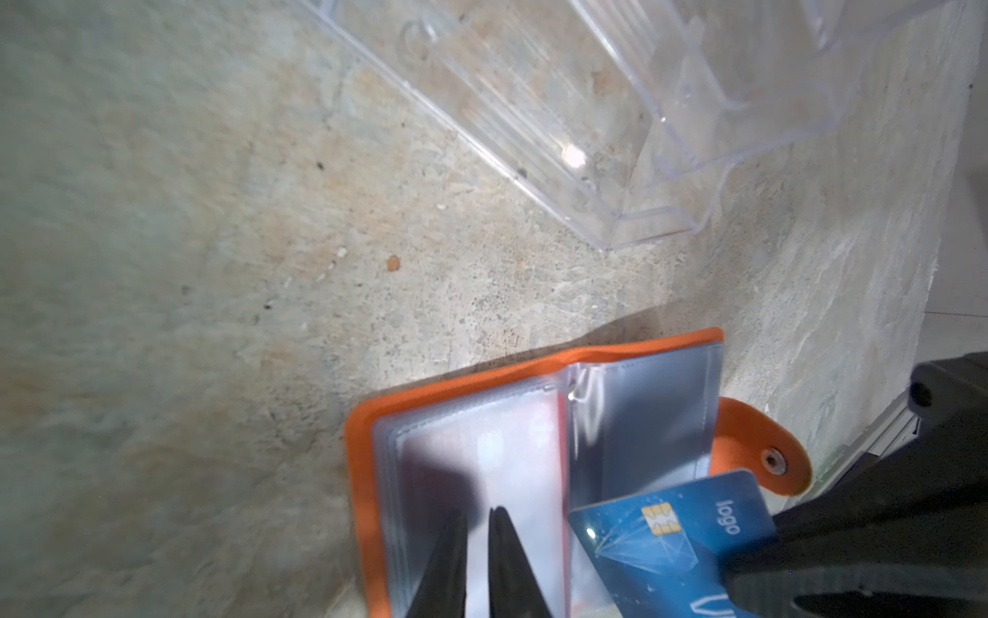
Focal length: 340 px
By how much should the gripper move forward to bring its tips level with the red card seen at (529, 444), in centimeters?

about 2.5 cm

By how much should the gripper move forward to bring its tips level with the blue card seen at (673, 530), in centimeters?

about 1.2 cm

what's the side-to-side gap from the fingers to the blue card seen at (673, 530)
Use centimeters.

6.7 cm right

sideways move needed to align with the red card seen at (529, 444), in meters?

0.019 m right

